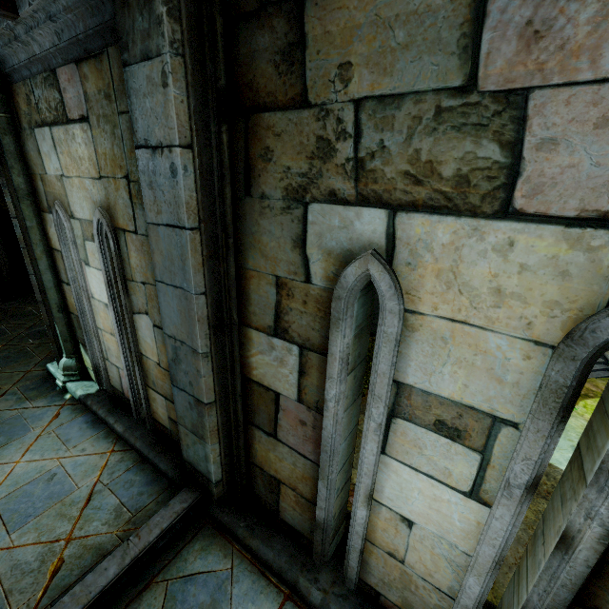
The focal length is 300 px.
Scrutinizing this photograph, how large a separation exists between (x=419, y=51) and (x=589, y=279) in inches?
40.6

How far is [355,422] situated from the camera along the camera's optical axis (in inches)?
84.8

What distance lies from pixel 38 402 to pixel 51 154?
10.9 feet

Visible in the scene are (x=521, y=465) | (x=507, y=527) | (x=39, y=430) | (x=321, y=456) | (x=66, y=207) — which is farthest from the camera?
(x=39, y=430)

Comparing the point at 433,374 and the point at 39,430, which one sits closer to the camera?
the point at 433,374

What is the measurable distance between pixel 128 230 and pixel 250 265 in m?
1.47

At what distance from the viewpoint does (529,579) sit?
1584 millimetres

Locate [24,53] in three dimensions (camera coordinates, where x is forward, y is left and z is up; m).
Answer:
(2.73, 2.52, 2.25)

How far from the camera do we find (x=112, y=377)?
13.2ft

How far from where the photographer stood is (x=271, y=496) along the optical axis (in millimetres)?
2645

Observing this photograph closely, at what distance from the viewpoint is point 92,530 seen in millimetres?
2752

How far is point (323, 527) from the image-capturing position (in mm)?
2283

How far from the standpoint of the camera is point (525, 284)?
1.17m

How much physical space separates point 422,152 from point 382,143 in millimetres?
183

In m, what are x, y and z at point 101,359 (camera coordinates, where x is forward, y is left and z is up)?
(3.95, 2.63, -0.71)

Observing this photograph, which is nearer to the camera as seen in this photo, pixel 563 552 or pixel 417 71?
pixel 417 71

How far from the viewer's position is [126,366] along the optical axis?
355 cm

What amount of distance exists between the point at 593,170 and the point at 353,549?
8.28ft

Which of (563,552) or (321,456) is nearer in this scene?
(563,552)

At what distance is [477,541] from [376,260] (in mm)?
1592

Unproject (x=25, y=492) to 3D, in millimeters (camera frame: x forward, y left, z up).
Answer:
(3055, 2802, -1885)

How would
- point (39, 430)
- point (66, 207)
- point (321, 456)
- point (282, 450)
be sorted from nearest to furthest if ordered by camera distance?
point (321, 456)
point (282, 450)
point (66, 207)
point (39, 430)

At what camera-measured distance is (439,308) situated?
4.52 feet
